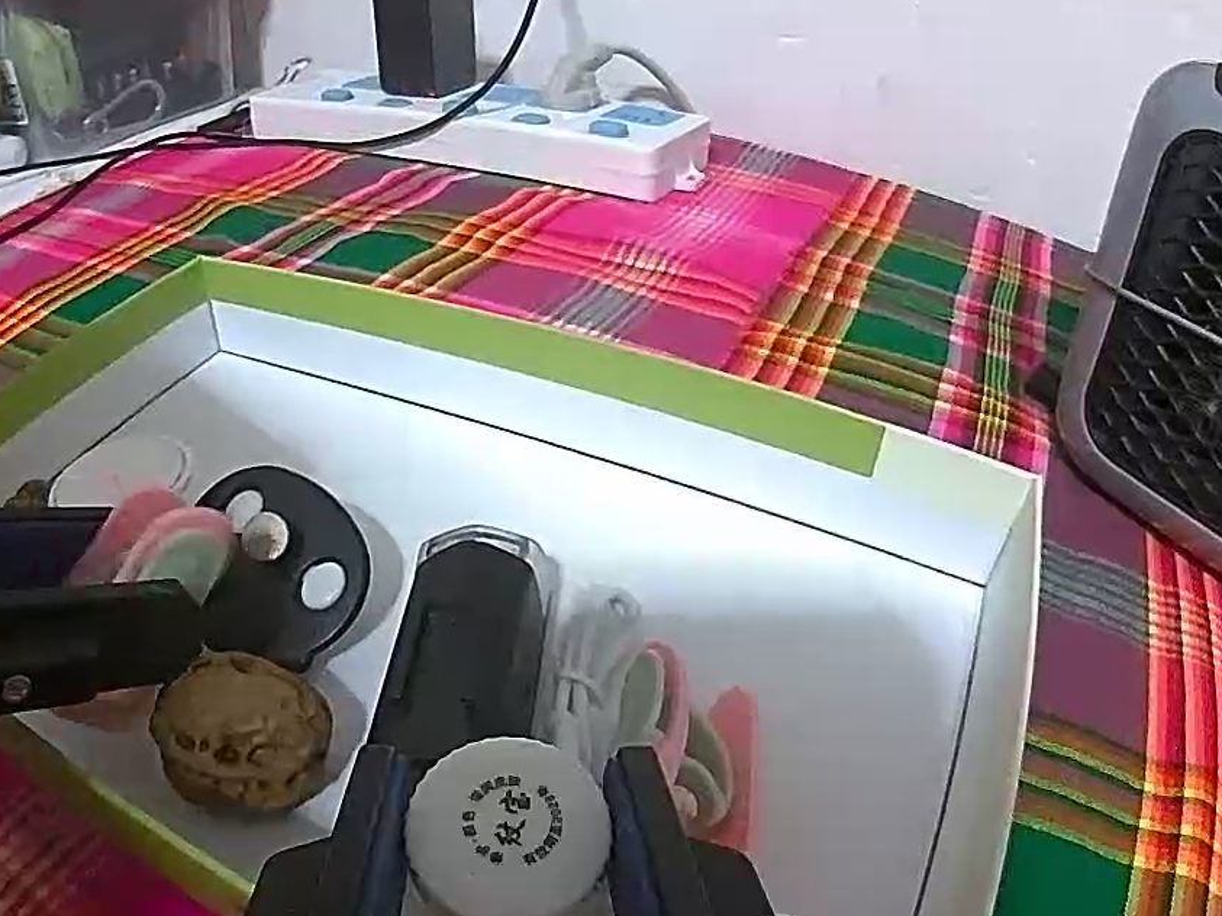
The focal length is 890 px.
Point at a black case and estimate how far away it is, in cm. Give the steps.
Pixel: (476, 654)
Endpoints: (398, 637), (539, 676)
Apparent size = √((539 − 398)² + (676 − 637)²) = 146 px
True size ≈ 2.7 cm
Distance = focal length × true size ÷ apparent size = 890 × 2.7 ÷ 146 = 16.5 cm
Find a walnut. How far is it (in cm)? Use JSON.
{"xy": [244, 726], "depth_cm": 14.2}
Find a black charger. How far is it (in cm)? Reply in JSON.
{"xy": [424, 35], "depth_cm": 40.0}
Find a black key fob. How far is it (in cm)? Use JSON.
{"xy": [287, 560], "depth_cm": 18.0}
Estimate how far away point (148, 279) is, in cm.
32.9
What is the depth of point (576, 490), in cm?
22.0
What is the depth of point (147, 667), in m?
0.141
